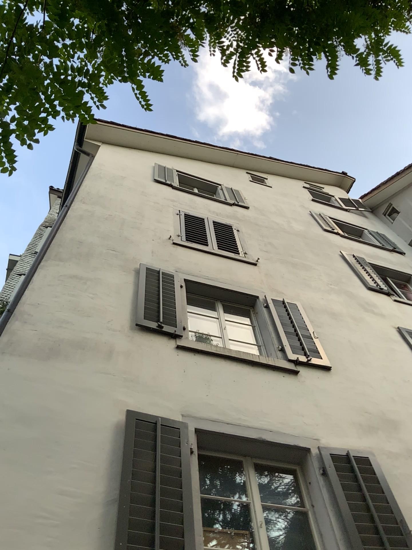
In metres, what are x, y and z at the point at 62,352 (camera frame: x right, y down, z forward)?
(-1.31, 0.71, 4.16)

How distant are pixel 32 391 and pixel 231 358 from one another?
81.5 inches

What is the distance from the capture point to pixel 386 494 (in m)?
3.92

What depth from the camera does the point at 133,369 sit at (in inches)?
168

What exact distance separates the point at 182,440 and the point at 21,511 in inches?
49.2

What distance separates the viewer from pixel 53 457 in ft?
10.7

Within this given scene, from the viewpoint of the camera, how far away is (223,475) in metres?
4.08

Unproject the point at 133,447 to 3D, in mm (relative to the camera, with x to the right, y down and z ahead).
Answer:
(-558, 1308, 3475)

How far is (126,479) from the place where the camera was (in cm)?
325

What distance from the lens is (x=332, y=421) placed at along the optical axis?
4.52m

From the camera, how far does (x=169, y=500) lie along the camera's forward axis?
3.18 m

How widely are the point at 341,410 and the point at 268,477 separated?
1078 millimetres

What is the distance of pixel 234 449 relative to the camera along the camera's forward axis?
13.1 ft

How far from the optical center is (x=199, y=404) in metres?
4.17

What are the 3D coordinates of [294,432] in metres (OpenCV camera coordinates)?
(0.80, 1.45, 4.22)
